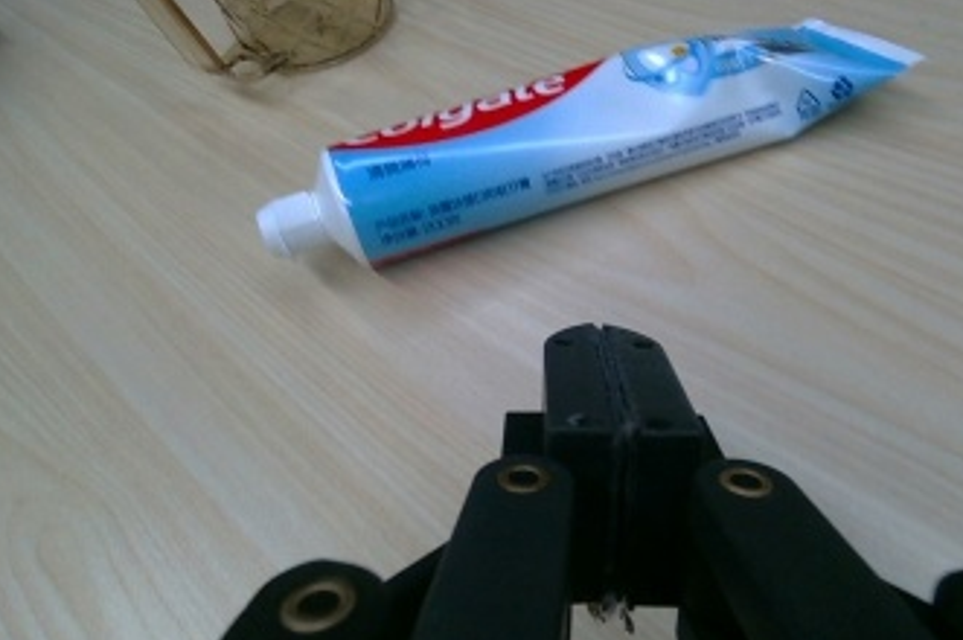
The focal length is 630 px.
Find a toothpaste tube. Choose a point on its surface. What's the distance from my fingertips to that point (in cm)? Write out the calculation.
Where the fingertips would meet: pixel (584, 365), depth ≈ 11.2 cm
Toothpaste tube: pixel (574, 117), depth ≈ 19.0 cm
Forward = object depth − fingertip depth = 19.0 − 11.2 = 7.8 cm
Right of the fingertips ≈ 0.3 cm
Down from the fingertips ≈ -7.0 cm
Distance = √(forward² + right² + down²) = √(7.8² + 0.3² + (-7.0)²) = 10.5 cm
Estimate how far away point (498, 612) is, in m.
0.052
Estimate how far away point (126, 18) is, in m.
0.324
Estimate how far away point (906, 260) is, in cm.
17.8
